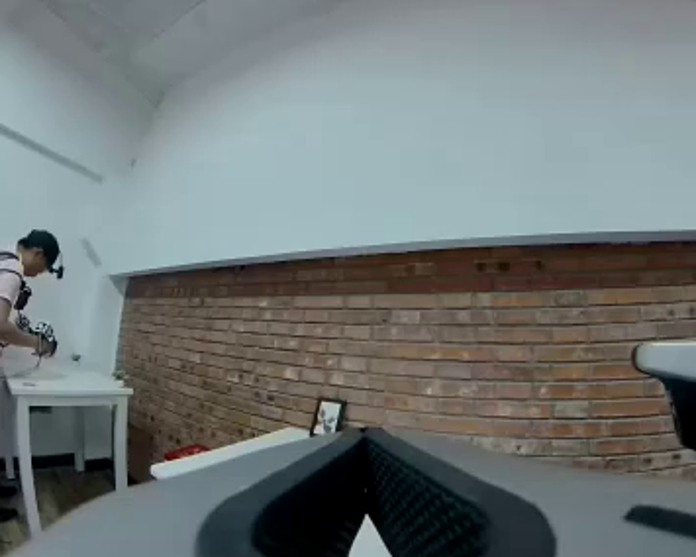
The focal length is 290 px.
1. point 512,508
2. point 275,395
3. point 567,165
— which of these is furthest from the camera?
point 275,395

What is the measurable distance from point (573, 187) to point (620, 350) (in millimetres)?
521

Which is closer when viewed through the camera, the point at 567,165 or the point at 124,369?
the point at 567,165

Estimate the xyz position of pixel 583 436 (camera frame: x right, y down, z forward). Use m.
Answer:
(0.701, 0.478, 0.681)

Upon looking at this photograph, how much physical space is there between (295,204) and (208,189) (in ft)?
2.101

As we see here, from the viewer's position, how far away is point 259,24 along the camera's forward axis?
1.643m

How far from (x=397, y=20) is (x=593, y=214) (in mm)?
1345

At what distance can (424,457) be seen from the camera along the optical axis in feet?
0.273

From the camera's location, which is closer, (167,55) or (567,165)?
(567,165)

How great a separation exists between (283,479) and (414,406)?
96.4 cm

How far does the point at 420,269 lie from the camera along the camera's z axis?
1037 mm

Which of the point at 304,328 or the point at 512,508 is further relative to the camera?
the point at 304,328

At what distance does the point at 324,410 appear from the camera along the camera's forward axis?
3.384 feet

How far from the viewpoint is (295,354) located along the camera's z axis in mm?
1175

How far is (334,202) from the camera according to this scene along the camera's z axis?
1093 mm

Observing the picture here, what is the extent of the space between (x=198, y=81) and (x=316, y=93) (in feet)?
4.659

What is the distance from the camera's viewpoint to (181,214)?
60.72 inches

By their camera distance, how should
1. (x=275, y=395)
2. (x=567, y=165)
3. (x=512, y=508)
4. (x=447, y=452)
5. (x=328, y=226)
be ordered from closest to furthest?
(x=512, y=508) → (x=447, y=452) → (x=567, y=165) → (x=328, y=226) → (x=275, y=395)

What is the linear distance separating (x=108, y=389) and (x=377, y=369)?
4.201 ft

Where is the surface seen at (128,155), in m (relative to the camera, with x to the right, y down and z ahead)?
(-1.837, -1.017, 2.051)

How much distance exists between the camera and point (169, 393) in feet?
4.792

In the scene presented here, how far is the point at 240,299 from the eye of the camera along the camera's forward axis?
138.1 centimetres

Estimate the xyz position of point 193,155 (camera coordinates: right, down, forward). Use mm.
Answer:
(-973, -765, 1661)
